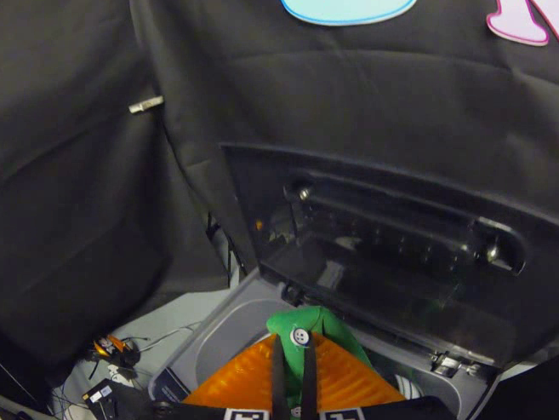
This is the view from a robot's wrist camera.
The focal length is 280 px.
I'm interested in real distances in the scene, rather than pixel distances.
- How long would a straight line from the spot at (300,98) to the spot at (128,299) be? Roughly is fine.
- 39 in.
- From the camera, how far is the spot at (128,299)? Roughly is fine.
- 36 in.
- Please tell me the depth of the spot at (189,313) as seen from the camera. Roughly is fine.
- 37 in.
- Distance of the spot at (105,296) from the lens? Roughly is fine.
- 33 in.
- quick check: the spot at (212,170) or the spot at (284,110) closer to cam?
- The spot at (284,110).
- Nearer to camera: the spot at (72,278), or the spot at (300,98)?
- The spot at (300,98).
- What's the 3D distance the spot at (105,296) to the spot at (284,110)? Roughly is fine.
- 37 in.
